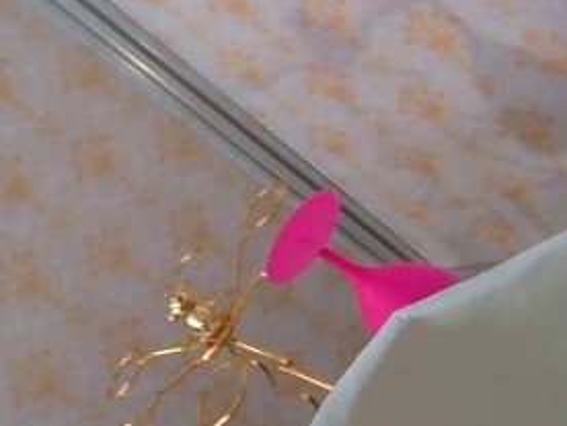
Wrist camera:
Tell me: pixel (520, 3) or pixel (315, 359), which is nearer the camera?
A: pixel (520, 3) B: pixel (315, 359)
A
Tell me: pixel (348, 293) or pixel (150, 266), which is nearer the camera?
A: pixel (150, 266) B: pixel (348, 293)
A
Tell me: pixel (50, 320) or pixel (450, 252), which is nearer the camera?
A: pixel (450, 252) B: pixel (50, 320)
B
Pixel (450, 196) is how far from the camera?
A: 376.6 centimeters B: 83.7 centimeters C: 177.5 centimeters
B
Q: distance between pixel (348, 293) and pixel (50, 320)?
A: 35.3 centimeters B: 71.9 centimeters
A
Next, the distance between pixel (150, 266) and pixel (450, 252).
A: 34.9 centimeters B: 4.6 centimeters C: 9.1 centimeters D: 17.8 centimeters
A
Work out how far pixel (315, 359) is from pixel (520, 3).
A: 31.5 centimeters B: 20.9 centimeters C: 47.3 centimeters
C
